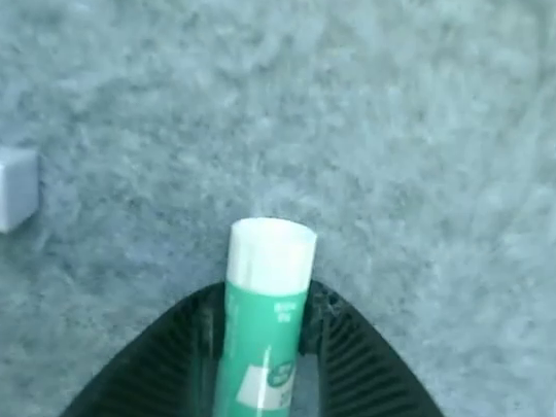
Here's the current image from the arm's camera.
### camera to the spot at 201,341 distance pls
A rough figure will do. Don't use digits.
four inches

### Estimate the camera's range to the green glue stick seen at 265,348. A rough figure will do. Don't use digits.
four inches

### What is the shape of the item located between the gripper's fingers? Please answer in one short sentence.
The item is cylindrical.

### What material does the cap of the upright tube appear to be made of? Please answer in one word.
Plastic

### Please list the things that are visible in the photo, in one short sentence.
The photo shows a green and white glue stick, the dark fingers of a gripper, part of a white block-like object and a mottled grey surface.

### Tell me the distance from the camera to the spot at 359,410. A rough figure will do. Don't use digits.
three inches

